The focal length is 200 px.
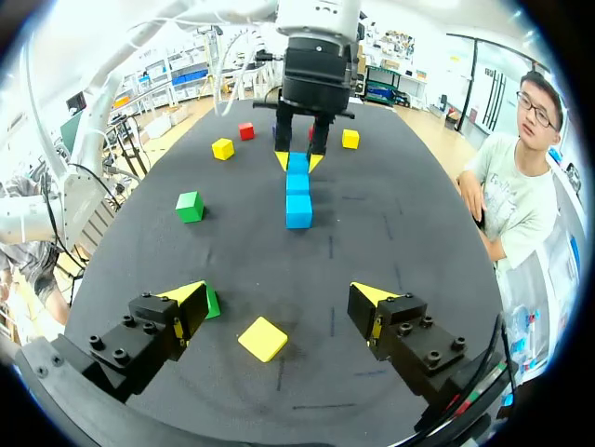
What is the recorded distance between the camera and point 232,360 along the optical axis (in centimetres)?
14.5

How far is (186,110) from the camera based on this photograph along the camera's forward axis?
8.628 ft

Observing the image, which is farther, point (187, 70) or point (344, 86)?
point (187, 70)

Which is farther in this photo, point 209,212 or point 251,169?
point 251,169

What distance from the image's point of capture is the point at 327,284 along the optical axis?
0.197 meters

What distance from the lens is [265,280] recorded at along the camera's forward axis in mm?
202

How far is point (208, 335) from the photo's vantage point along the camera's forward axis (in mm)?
161

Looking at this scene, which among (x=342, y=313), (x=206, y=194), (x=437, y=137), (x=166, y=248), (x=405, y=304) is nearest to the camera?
(x=405, y=304)

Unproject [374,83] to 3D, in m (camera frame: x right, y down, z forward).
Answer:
(1.704, -2.552, 2.834)

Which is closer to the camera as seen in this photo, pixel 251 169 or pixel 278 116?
pixel 278 116

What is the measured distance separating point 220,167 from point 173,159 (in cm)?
14.2

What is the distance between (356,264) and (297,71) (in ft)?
0.725

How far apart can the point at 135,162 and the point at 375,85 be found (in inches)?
161.39

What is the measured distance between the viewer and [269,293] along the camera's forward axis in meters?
0.192

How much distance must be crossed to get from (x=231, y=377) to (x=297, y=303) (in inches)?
4.04

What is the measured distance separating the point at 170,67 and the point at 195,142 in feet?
13.457

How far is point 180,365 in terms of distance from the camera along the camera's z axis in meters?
0.135

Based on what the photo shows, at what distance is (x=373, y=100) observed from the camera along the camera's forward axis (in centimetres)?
299.1

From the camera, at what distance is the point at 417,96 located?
3.027 m

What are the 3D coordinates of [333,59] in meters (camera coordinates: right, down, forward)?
(0.051, -0.166, 0.153)

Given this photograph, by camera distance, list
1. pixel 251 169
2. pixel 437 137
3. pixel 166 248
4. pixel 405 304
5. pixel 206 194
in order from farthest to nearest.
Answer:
pixel 437 137
pixel 251 169
pixel 206 194
pixel 166 248
pixel 405 304

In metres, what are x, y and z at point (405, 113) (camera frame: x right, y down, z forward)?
(2.225, -1.911, 2.747)

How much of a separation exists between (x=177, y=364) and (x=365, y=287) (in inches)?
7.66
